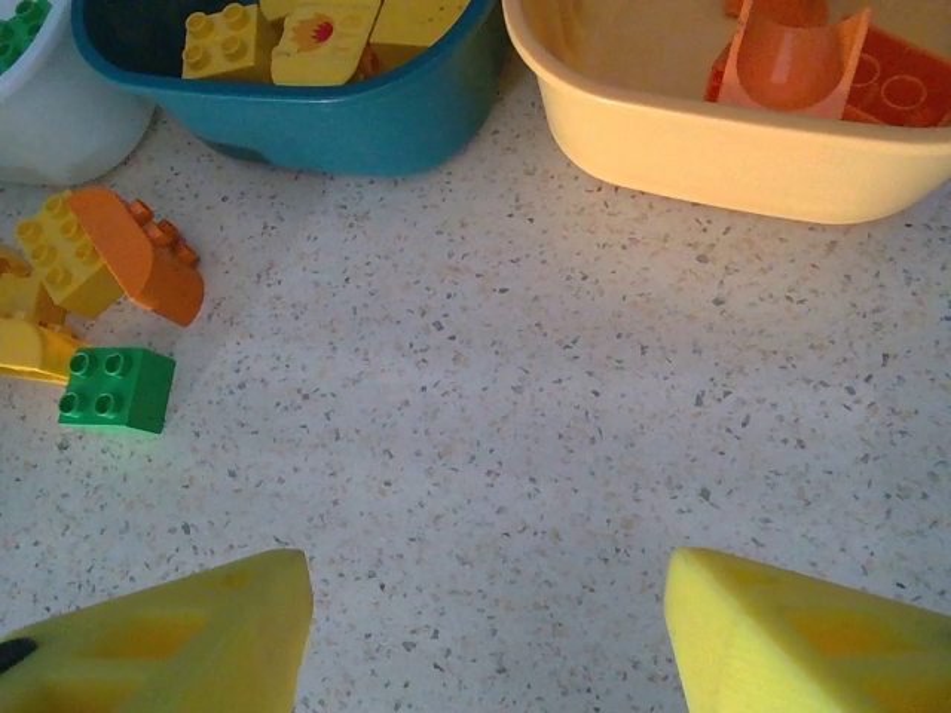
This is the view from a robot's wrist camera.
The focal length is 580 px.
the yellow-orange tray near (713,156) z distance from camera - 7 inches
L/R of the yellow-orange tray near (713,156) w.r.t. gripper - right
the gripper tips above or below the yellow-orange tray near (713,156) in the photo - below
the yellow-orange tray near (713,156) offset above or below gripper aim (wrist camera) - 2 inches up
